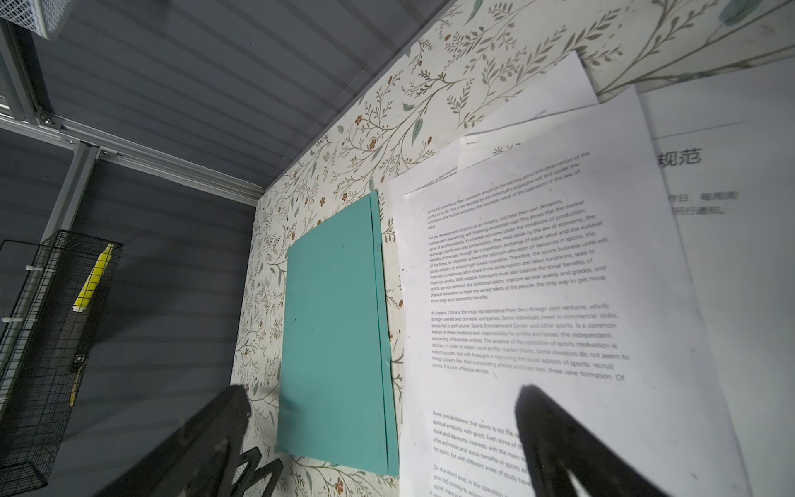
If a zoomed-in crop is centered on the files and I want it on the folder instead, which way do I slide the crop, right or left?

left

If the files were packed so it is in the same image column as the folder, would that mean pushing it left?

yes

